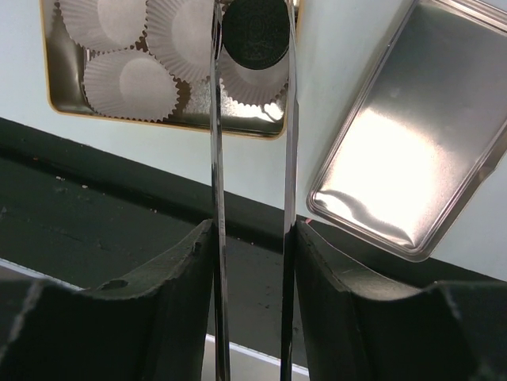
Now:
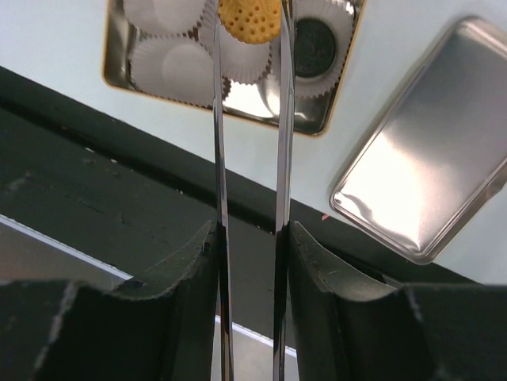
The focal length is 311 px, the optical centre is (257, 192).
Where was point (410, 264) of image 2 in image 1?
[406, 262]
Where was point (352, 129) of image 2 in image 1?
[323, 124]
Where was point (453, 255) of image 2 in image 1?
[452, 247]
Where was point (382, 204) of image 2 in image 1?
[366, 200]
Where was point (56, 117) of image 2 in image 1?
[26, 149]
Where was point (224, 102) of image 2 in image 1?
[185, 112]
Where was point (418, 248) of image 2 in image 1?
[413, 243]
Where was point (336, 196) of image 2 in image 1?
[315, 197]
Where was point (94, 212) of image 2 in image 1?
[73, 240]
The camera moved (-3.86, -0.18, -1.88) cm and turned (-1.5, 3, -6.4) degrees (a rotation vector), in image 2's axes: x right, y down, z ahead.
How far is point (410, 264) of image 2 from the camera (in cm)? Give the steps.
In image 1: (406, 262)
Lens distortion: small
With the camera's turn undone = (406, 262) rotated by (1.5, -3, 6.4) degrees = (378, 267)
Disparity in x = 378 - 410 = -32 px
Pixels from centre = 378 - 257 = 121 px
Depth = (focal length * move right - pixels from centre * move ahead) / disparity = (311 * (-3.86) - 121 * (-1.88)) / (-32) = (-1200.46 - (-227.48)) / (-32) = -972.98 / (-32) = 30.4 cm
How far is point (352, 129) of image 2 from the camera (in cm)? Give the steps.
In image 1: (323, 124)
Lens distortion: small
With the camera's turn undone = (323, 124) rotated by (1.5, -3, 6.4) degrees = (314, 123)
Disparity in x = 314 - 352 = -38 px
Pixels from centre = 314 - 257 = 57 px
Depth = (focal length * move right - pixels from centre * move ahead) / disparity = (311 * (-3.86) - 57 * (-1.88)) / (-38) = (-1200.46 - (-107.16)) / (-38) = -1093.3 / (-38) = 28.8 cm
